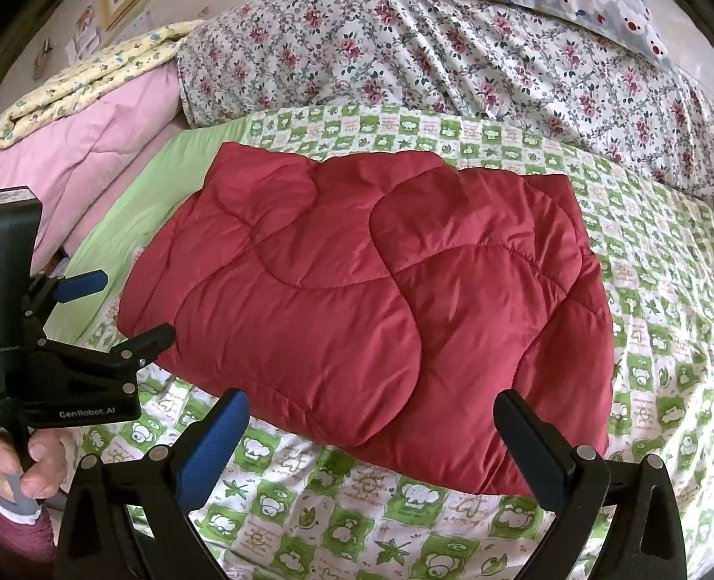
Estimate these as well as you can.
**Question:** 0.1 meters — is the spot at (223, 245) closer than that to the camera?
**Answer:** No

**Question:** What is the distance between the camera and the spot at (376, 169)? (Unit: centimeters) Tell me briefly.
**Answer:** The spot at (376, 169) is at a depth of 27.3 centimeters.

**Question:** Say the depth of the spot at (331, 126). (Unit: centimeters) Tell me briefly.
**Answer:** Seen from the camera, the spot at (331, 126) lies at a depth of 53.1 centimeters.

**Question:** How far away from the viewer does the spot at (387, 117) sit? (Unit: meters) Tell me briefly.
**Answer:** From the viewpoint of this photo, the spot at (387, 117) is 0.491 meters away.

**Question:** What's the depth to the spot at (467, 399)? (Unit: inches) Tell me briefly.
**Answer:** The distance between the lens and the spot at (467, 399) is 5.7 inches.

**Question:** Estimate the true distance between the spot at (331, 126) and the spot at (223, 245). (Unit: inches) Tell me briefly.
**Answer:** The distance from the spot at (331, 126) to the spot at (223, 245) is 16.2 inches.

